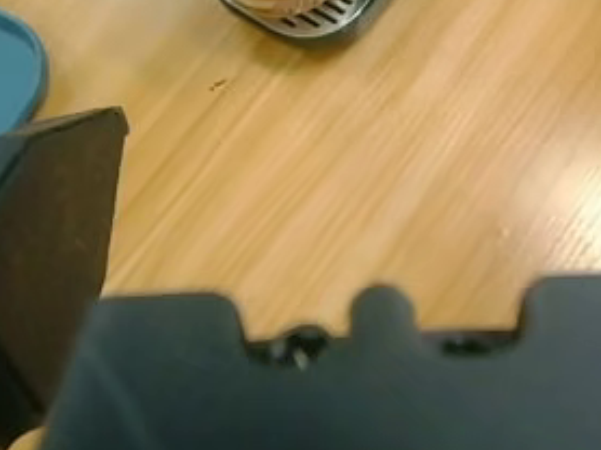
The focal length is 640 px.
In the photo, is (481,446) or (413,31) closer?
(481,446)

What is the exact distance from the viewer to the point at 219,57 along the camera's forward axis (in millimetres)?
320

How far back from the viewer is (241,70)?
0.317m

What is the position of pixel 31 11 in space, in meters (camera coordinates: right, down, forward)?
(-0.141, -0.112, 0.343)

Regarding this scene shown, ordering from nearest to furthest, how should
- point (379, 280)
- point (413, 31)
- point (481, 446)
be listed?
1. point (481, 446)
2. point (379, 280)
3. point (413, 31)

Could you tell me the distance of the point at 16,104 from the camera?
32.6cm

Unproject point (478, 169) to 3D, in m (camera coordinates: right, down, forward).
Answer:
(0.082, -0.025, 0.287)

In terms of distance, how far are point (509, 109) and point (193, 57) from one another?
0.518 feet

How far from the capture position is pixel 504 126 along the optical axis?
28.9 centimetres

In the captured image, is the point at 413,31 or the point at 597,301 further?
the point at 413,31

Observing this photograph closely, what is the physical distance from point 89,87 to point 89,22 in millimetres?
38

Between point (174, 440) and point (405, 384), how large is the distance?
0.058 feet

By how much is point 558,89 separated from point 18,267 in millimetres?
265

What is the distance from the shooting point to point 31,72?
1.081 ft

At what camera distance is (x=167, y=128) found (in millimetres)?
315

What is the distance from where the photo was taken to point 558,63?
0.292 meters

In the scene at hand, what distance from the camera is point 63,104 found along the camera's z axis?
1.069 ft

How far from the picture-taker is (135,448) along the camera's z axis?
5.0cm

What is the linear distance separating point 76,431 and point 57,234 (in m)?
0.053

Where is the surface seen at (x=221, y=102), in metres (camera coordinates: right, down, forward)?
(-0.038, -0.060, 0.314)

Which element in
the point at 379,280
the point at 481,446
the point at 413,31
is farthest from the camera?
the point at 413,31

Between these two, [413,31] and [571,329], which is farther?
[413,31]
